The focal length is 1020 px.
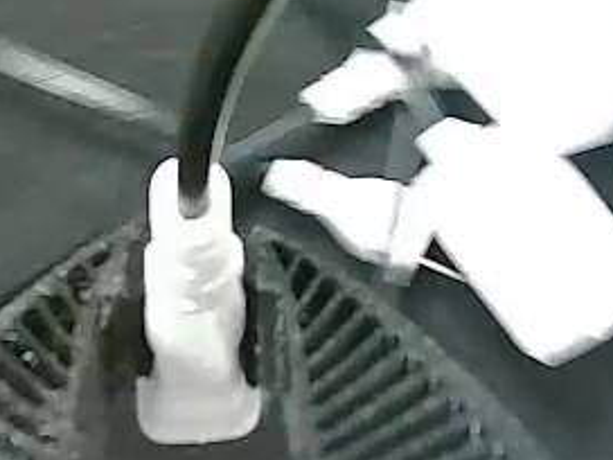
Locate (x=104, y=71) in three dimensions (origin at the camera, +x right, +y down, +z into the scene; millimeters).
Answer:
(-55, -43, 273)

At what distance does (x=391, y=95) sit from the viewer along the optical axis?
0.261m

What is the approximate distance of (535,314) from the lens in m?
0.225

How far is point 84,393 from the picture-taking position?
0.339 ft

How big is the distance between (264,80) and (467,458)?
18.7 centimetres

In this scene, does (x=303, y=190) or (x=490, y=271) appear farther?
(x=303, y=190)

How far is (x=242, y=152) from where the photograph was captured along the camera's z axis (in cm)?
26.3

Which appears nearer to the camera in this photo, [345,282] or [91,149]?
[345,282]

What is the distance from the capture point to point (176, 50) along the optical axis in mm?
275

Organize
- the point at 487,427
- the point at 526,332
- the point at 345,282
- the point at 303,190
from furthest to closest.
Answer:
the point at 303,190 > the point at 526,332 > the point at 345,282 > the point at 487,427

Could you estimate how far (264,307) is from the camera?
12.5 cm

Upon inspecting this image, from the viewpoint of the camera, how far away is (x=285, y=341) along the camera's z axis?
0.117 metres

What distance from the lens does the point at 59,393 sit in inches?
4.02

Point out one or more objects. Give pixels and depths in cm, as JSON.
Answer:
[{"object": "held plug", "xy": [194, 334], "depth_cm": 12.6}]

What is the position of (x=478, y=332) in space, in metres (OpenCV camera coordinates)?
(0.041, 0.024, 0.246)

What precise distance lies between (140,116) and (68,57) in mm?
28

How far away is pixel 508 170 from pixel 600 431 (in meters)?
0.062

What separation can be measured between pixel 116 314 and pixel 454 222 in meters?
0.127
